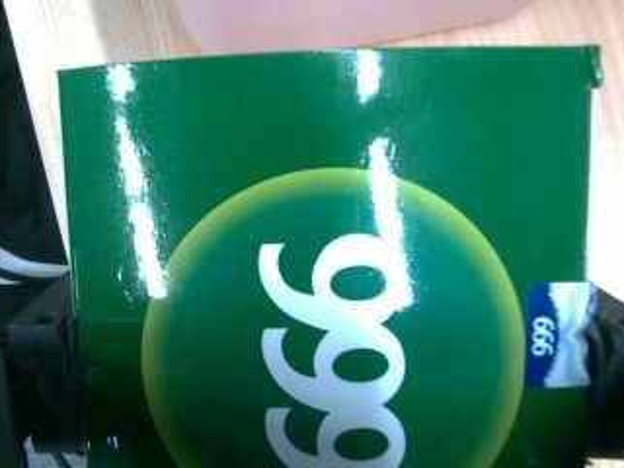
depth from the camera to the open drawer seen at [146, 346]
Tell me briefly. This photo doesn't show any open drawer.
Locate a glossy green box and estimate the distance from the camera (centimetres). [326, 281], 6.5cm
